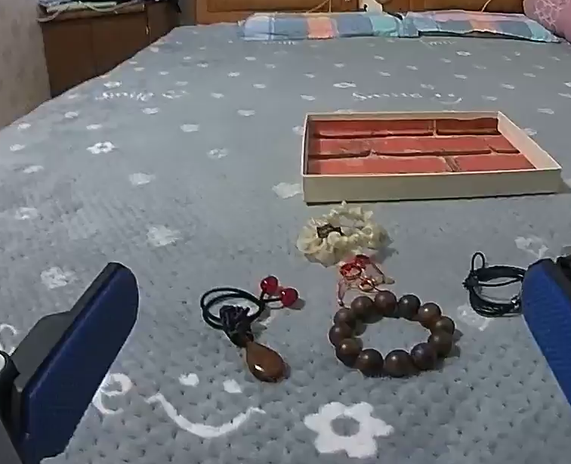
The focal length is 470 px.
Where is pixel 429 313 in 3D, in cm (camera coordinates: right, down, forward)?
(11.3, 6.8, 35.9)

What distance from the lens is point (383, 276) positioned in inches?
16.85

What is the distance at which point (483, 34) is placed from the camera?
1592 mm

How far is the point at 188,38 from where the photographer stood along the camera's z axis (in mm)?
1702

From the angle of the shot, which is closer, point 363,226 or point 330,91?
point 363,226

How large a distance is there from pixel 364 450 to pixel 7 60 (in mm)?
2084

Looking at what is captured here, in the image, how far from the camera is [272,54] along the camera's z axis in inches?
54.97

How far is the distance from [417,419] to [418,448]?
0.078ft

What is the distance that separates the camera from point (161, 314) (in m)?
0.387

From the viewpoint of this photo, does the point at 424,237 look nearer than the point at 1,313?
No

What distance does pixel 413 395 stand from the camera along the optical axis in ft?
0.978

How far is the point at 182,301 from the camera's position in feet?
1.333

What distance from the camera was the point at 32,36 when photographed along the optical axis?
1843 mm

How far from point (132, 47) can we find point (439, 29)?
1.328 m

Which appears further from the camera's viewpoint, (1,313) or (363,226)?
(363,226)

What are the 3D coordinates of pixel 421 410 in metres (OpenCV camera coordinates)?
(0.086, 0.122, 0.287)

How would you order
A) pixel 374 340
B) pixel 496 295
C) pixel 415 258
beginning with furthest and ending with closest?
pixel 415 258 → pixel 496 295 → pixel 374 340

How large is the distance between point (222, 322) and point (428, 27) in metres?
1.640

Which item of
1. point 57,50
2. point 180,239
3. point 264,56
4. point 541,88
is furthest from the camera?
point 57,50

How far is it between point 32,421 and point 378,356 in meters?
0.278

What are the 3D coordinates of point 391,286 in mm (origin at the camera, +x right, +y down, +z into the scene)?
(94, 50, 414)

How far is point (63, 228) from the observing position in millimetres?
501

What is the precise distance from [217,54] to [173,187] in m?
0.980
